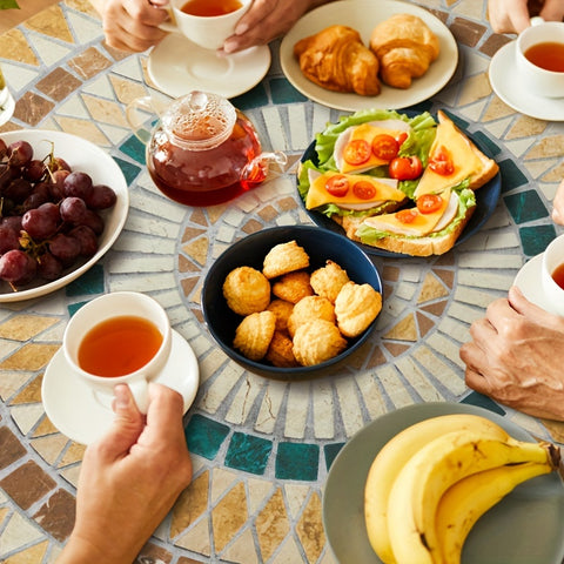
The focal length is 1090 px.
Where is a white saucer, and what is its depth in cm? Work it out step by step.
Position in the image: (89, 410)
Opposite edges: (45, 410), (197, 368)
Size in the image = sqrt((197 - 45)**2 + (410 - 368)**2) = 158 px
True size ~ 14.3 cm
Distance from the camera = focal length * true size / size in the image = 1090 * 14.3 / 158 = 98.7 cm
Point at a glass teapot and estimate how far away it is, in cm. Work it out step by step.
Position in the image: (201, 148)
Opposite edges: (126, 112), (266, 176)
Size in the image = sqrt((266 - 126)**2 + (176 - 112)**2) = 154 px
True size ~ 15.4 cm
Distance from the camera = focal length * true size / size in the image = 1090 * 15.4 / 154 = 109.0 cm
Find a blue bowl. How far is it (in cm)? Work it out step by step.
Position in the image: (254, 259)
Opposite edges: (209, 327), (360, 249)
Size in the image = sqrt((360 - 209)**2 + (327 - 249)**2) = 170 px
True size ~ 16.1 cm
Distance from the camera = focal length * true size / size in the image = 1090 * 16.1 / 170 = 103.2 cm
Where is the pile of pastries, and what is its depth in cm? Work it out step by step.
Position in the image: (297, 308)
Opposite edges: (227, 303), (378, 313)
Size in the image = sqrt((378 - 227)**2 + (313 - 303)**2) = 151 px
True size ~ 13.9 cm
Distance from the camera = focal length * true size / size in the image = 1090 * 13.9 / 151 = 100.3 cm
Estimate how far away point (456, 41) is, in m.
1.240
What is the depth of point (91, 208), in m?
1.094
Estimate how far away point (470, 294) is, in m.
1.035
